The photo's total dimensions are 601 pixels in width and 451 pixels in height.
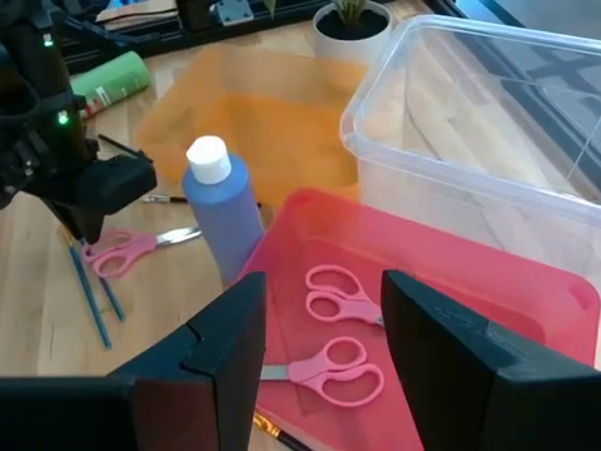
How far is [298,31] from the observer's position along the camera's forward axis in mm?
647

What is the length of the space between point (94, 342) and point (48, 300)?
76mm

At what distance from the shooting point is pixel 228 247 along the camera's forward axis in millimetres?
330

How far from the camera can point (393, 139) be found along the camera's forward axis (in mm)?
447

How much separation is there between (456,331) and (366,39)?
47.4 centimetres

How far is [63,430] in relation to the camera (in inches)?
1.36

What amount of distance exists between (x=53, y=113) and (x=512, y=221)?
366 millimetres

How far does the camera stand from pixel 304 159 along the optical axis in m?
0.489

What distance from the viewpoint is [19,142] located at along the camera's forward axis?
311mm

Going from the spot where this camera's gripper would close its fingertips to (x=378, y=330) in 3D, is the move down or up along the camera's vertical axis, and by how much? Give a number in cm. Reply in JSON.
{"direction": "down", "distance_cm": 7.3}

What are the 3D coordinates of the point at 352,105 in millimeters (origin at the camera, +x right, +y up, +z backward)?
(40, 92, -315)

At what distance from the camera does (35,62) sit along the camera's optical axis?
12.00 inches

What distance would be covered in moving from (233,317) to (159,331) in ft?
1.087

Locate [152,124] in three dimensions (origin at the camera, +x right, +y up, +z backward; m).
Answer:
(-0.166, 0.113, -0.454)

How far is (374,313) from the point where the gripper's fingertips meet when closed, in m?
0.266

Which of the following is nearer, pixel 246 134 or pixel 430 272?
pixel 430 272

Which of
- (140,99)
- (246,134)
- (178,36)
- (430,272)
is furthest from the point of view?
(178,36)

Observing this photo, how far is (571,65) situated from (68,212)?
0.476m

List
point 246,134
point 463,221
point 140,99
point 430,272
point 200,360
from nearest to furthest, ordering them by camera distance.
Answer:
point 200,360
point 463,221
point 430,272
point 246,134
point 140,99

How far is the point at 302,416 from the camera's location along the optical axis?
1.063 ft

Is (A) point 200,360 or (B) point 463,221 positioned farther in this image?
(B) point 463,221

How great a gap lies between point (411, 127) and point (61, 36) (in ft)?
1.860

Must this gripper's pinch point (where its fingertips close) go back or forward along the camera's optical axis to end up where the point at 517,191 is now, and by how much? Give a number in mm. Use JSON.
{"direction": "forward", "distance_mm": 150}

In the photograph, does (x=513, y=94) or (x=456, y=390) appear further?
(x=513, y=94)

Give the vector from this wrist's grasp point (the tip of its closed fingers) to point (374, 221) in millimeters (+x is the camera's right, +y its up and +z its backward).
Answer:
(58, 22, -257)

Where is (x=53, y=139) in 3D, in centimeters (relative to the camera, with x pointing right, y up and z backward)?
(-20.4, 7.1, -33.1)

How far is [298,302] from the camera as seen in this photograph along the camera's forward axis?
38.0 cm
